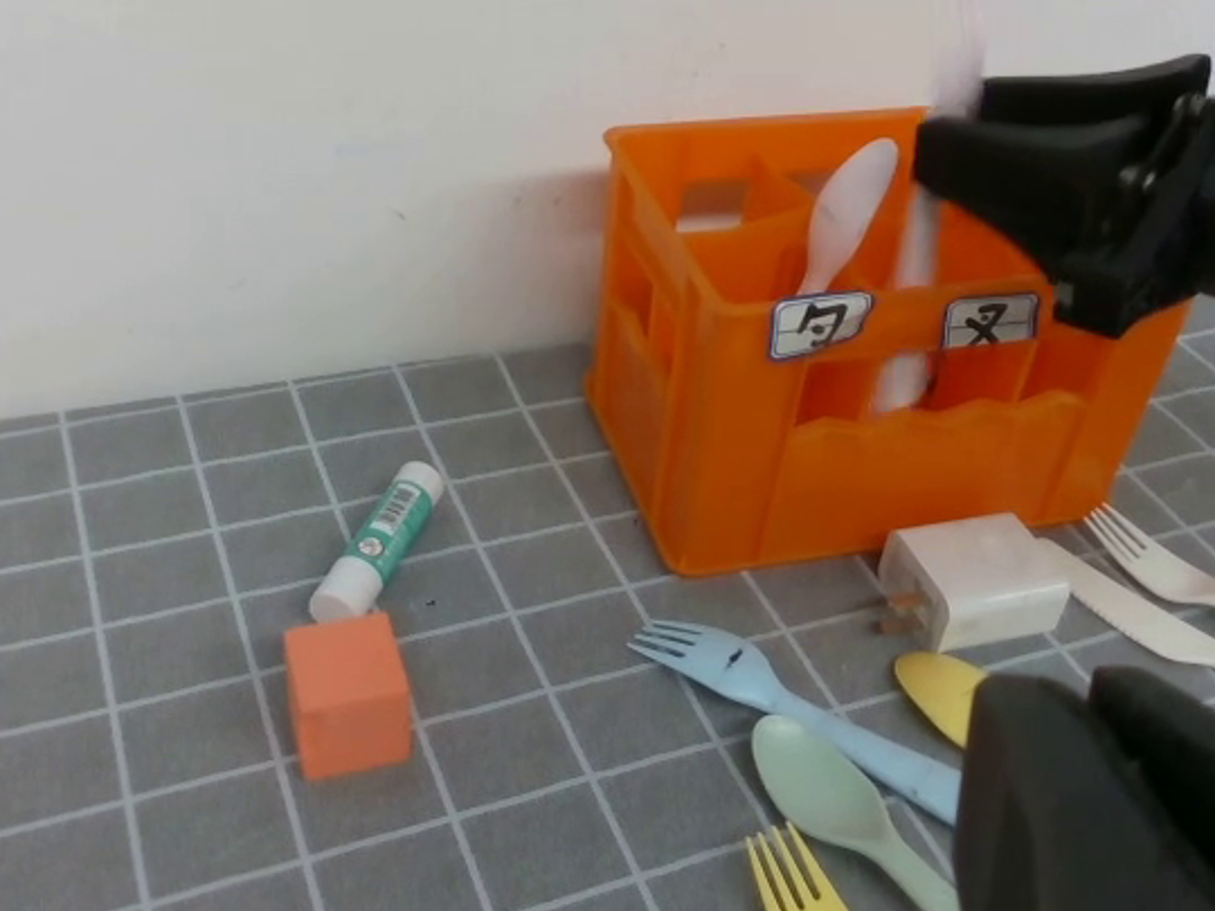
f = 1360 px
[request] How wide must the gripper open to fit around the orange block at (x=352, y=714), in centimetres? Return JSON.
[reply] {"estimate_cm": 3.8}
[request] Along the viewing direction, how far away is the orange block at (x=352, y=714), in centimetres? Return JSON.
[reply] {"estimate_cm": 45.2}
